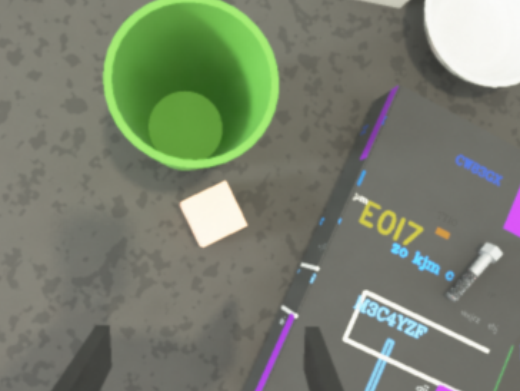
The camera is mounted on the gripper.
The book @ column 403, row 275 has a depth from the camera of 26 cm.
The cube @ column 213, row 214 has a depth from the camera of 24 cm.
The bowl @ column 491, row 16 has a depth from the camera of 31 cm.
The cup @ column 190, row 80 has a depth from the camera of 25 cm.
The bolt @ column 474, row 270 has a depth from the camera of 26 cm.
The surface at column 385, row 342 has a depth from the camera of 25 cm.
